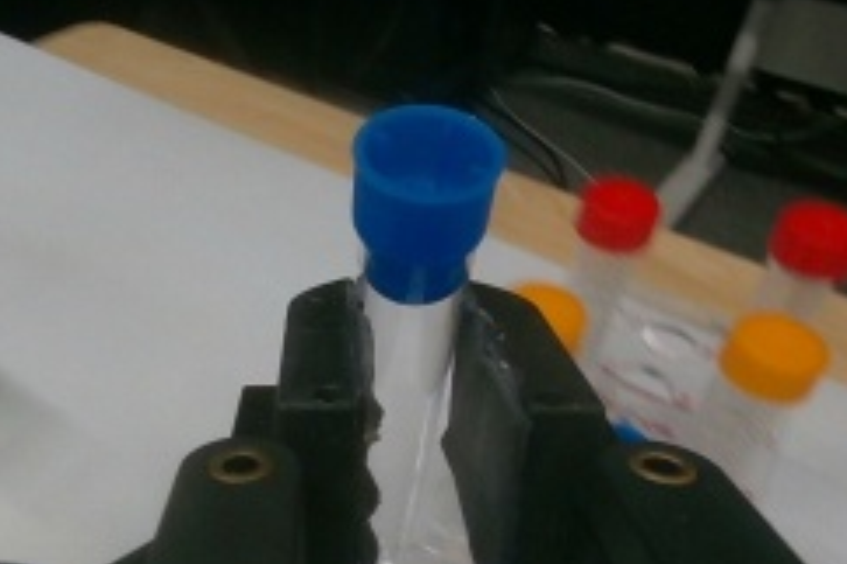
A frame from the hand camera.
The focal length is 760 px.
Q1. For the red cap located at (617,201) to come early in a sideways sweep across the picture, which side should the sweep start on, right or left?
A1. right

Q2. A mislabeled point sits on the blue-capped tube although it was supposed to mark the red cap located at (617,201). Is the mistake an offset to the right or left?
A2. left

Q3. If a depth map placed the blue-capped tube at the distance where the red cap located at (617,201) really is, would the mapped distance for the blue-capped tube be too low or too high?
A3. too high

